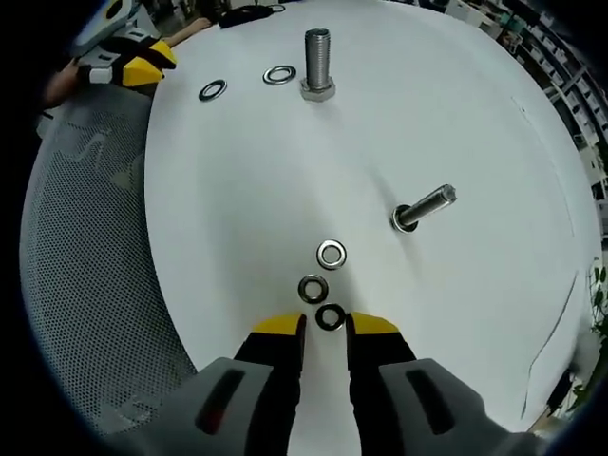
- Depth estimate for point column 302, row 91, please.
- 15.3 cm
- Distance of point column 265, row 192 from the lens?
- 14.1 cm
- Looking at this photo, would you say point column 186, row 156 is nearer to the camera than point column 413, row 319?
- No
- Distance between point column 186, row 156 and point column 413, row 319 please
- 23.5 cm
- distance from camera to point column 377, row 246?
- 13.2 cm
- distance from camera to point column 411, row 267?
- 12.8 cm
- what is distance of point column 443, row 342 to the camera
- 11.5 cm
